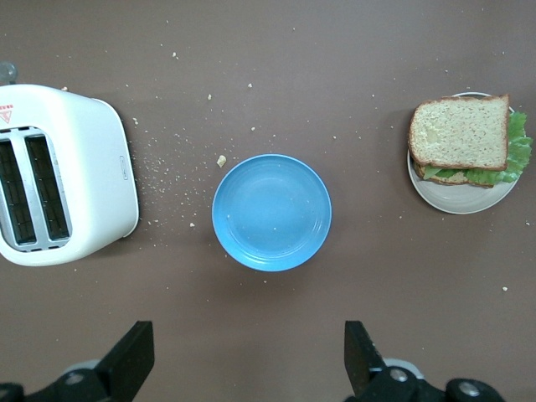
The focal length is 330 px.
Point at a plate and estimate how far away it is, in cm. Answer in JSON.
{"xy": [456, 198], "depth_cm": 55.8}
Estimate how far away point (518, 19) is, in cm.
52.3
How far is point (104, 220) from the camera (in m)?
0.43
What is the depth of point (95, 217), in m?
0.41
